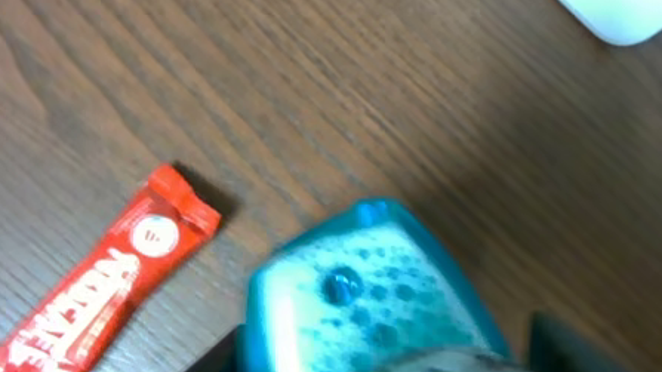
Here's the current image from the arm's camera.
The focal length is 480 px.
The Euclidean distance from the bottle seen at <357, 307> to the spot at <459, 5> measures 0.183 m.
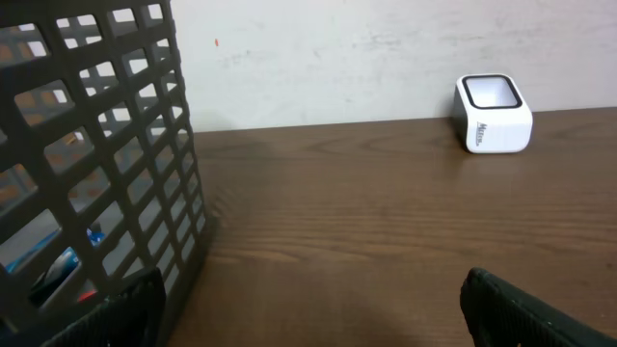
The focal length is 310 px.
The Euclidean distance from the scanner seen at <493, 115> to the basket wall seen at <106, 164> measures 0.467 m.
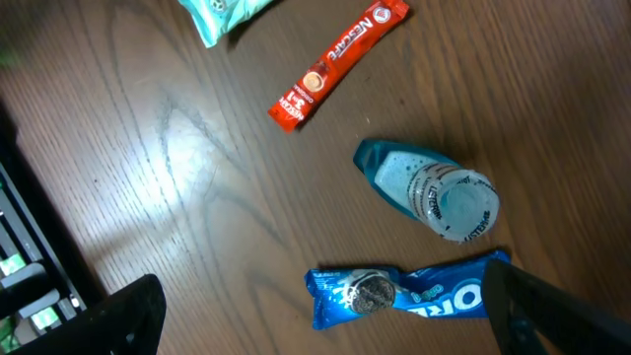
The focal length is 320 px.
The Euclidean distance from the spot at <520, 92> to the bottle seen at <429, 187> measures 0.222 m.
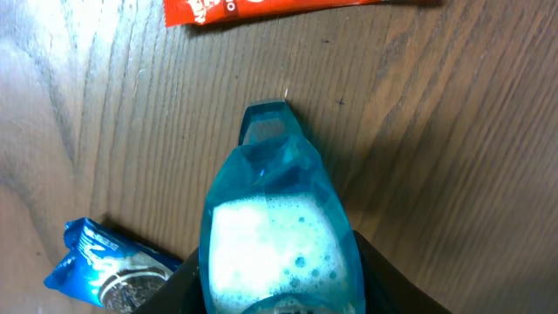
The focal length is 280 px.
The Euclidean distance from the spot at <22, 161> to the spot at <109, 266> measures 0.090 m.
